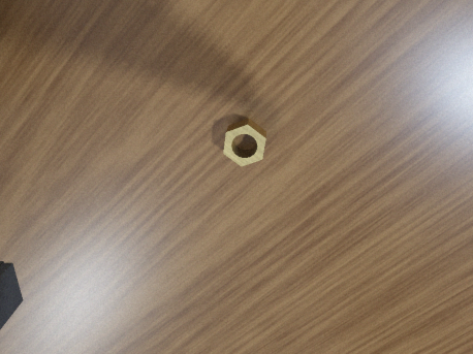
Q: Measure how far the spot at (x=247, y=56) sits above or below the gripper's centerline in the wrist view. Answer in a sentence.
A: For the arm to point straight at the spot at (x=247, y=56), its up/down shift in the gripper's own frame is 36 millimeters up.
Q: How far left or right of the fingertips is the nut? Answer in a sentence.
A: The off-center distance of the nut from the gripper centerline is 6 millimeters to the left.
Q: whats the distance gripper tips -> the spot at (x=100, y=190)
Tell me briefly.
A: The spot at (x=100, y=190) lies roughly 118 millimeters from the fingertips.
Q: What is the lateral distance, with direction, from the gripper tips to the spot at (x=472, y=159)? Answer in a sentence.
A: The TCP must translate sideways to align with the spot at (x=472, y=159), by 90 millimeters to the right.
